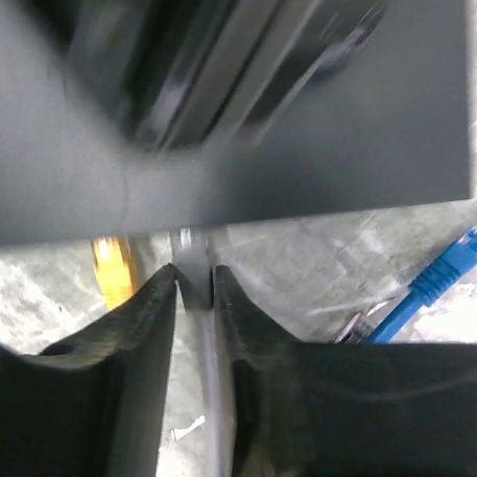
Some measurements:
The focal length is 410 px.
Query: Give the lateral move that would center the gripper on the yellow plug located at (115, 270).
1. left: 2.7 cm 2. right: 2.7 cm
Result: 1
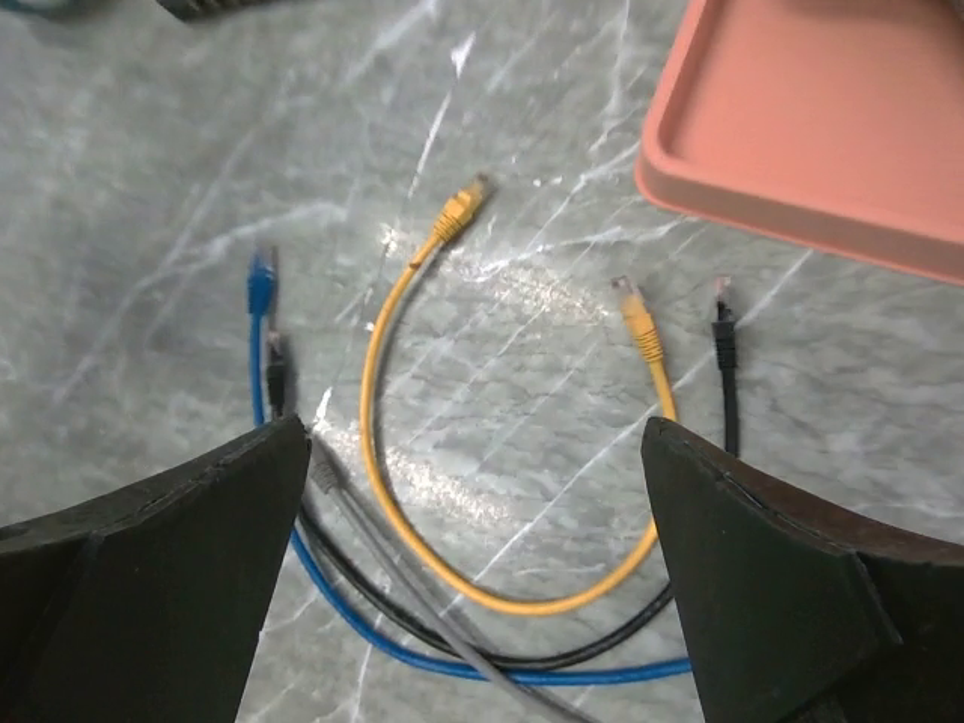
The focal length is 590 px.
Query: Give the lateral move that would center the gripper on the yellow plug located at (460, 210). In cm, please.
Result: Left: 1.3 cm
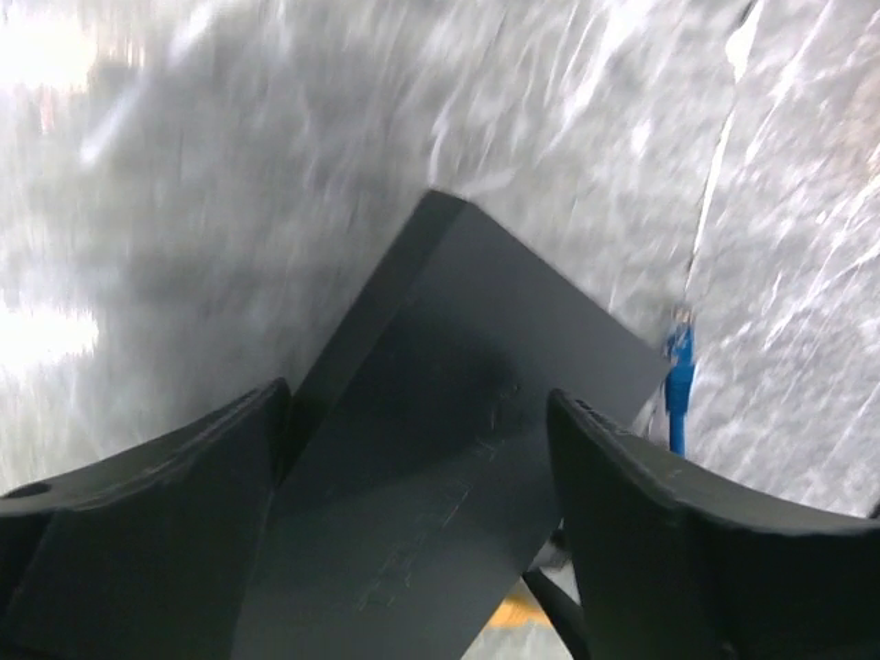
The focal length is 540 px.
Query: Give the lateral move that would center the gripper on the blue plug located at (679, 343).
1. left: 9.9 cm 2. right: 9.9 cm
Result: 2
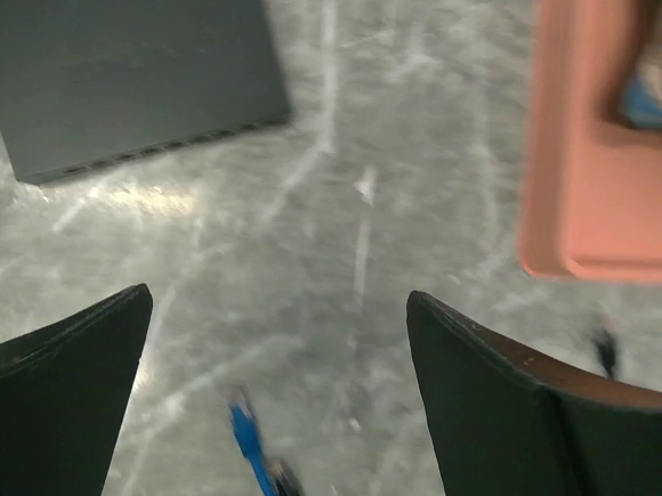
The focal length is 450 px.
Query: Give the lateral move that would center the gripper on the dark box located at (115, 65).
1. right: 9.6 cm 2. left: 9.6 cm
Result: 2
